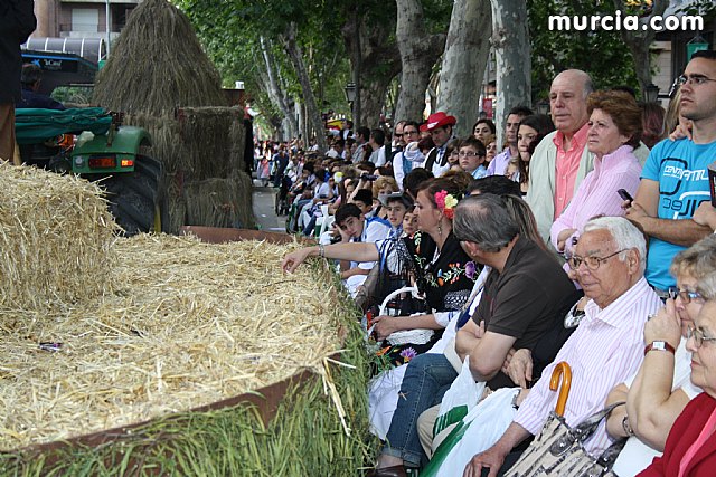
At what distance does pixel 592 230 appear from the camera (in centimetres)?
380

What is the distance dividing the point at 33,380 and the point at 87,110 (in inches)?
190

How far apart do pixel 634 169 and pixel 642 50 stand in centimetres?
1398

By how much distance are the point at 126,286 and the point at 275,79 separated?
1233 inches

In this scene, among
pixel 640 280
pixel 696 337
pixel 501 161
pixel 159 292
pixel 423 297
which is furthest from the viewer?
pixel 501 161

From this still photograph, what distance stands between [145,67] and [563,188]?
26.1 ft

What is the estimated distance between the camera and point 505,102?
9062 mm

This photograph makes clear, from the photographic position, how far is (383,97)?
24.8 meters

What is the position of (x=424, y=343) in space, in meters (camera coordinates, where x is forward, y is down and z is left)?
(5.49, 0.59, -0.37)

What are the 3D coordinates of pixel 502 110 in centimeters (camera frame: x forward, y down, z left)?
(907, -119, -134)

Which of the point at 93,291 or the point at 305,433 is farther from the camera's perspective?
the point at 93,291

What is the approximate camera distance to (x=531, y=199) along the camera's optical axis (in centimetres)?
597

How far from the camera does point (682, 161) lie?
14.4 feet

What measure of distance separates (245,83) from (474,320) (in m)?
53.2

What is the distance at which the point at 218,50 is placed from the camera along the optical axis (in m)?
38.9

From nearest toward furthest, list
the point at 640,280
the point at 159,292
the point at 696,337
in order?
the point at 696,337 → the point at 640,280 → the point at 159,292

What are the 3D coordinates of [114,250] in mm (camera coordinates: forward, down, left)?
(5379, 67, 1335)

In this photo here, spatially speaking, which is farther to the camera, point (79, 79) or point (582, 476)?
point (79, 79)

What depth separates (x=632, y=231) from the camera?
3773 mm

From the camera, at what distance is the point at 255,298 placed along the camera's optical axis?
430 cm

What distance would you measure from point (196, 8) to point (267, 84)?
18292 mm

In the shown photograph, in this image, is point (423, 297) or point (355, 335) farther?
point (423, 297)

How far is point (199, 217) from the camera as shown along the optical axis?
39.2 feet
